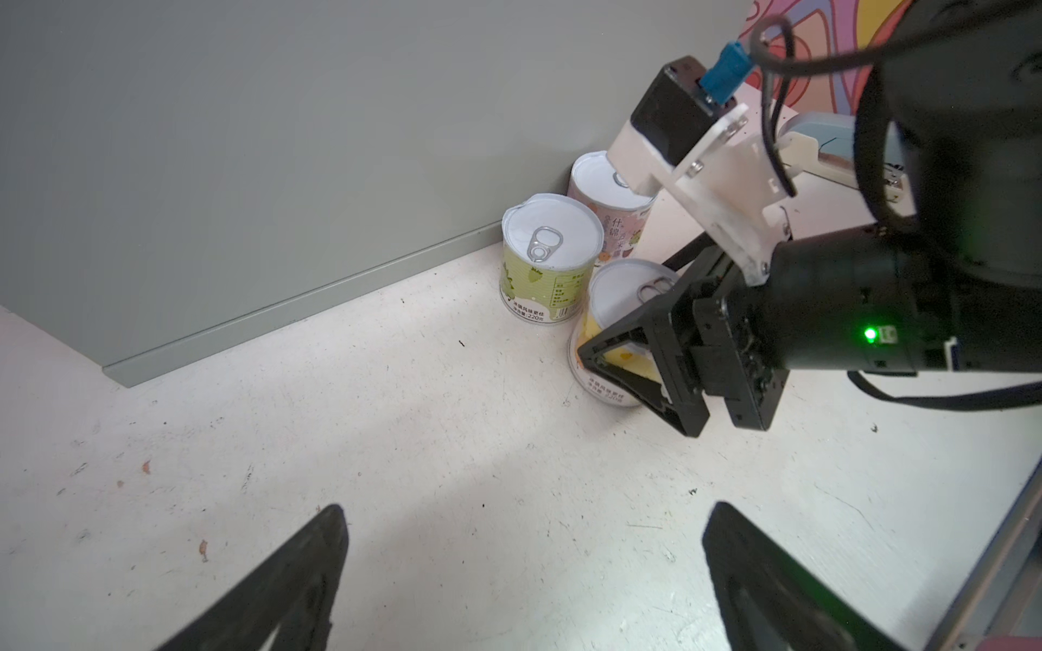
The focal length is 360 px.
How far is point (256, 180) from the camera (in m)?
0.20
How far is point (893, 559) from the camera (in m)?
0.22
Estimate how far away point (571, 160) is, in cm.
32.4
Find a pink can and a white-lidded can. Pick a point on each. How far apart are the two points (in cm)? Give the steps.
Pink can: at (598, 186), depth ≈ 29.8 cm
White-lidded can: at (551, 229), depth ≈ 26.5 cm
Difference across the image ≈ 5.8 cm
Depth difference = 29.8 - 26.5 = 3.3 cm
Total distance = sqrt(difference across the image^2 + depth difference^2) = sqrt(5.8^2 + 3.3^2) = 6.7 cm
